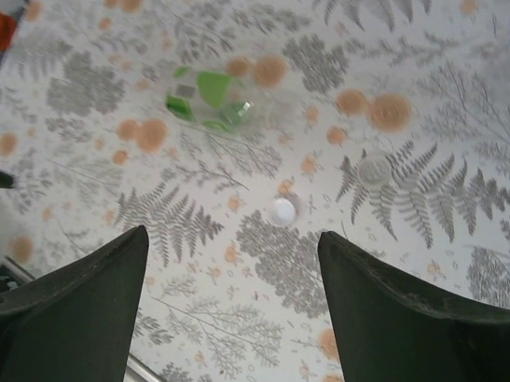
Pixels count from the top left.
| lateral correction for the small stiff whitish round cap at pixel (283, 209) | Right. |
| fingertip plane to the small stiff whitish round cap at pixel (283, 209) | 161 millimetres. |
